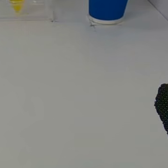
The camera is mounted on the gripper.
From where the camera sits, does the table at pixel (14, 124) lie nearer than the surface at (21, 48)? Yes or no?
Yes
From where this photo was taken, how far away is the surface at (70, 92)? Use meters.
0.380m
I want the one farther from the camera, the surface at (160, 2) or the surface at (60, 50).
The surface at (160, 2)
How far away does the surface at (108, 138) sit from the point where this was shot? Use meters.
0.322m
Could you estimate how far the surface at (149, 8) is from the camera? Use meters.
0.631m
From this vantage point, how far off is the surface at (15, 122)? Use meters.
0.324m
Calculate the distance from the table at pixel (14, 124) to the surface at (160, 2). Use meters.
0.406m
